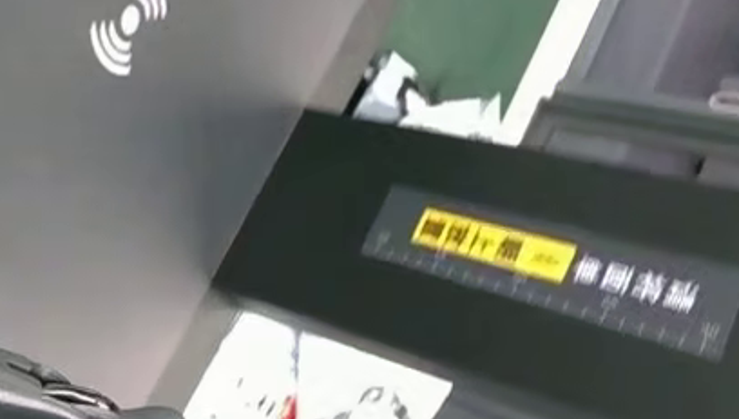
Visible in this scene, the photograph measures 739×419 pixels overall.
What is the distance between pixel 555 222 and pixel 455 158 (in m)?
0.082

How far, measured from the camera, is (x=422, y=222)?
51.7 centimetres

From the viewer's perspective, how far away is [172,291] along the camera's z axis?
19.90 inches

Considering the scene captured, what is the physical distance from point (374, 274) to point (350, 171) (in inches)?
3.30

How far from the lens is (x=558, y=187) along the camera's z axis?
1.643 feet

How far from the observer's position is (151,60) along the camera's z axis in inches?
17.67

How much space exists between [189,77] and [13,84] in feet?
0.424

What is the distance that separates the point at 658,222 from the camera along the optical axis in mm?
471

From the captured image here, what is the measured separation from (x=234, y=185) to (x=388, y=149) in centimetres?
10.9

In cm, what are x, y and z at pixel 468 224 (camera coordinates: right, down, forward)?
(6.0, 1.0, 50.6)

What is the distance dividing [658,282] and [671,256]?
16 mm

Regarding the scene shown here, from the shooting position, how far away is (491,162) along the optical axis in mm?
525

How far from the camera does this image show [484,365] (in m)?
0.460

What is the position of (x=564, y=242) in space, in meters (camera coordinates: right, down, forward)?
(0.113, 0.021, 0.482)

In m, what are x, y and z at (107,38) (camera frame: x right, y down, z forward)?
(-0.141, -0.092, 0.417)

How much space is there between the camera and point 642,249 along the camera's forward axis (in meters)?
0.465

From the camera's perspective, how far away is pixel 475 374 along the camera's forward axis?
460 mm

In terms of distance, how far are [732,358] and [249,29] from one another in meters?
0.345
